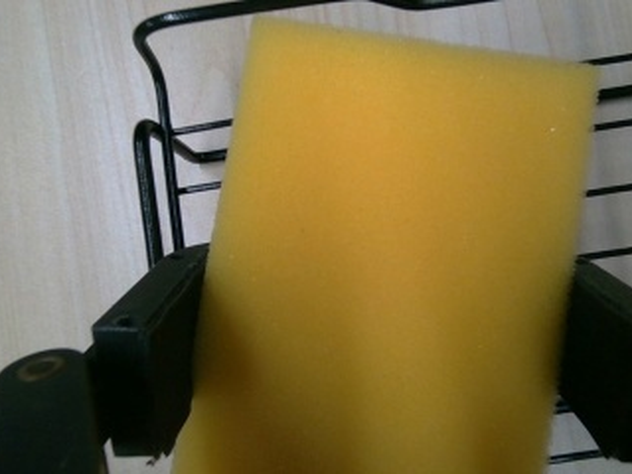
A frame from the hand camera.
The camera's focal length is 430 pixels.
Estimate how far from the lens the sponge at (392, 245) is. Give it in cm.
~7.5 centimeters
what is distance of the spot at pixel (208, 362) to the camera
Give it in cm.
~8.0 centimeters
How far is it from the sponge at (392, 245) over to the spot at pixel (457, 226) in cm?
~1.2 centimeters
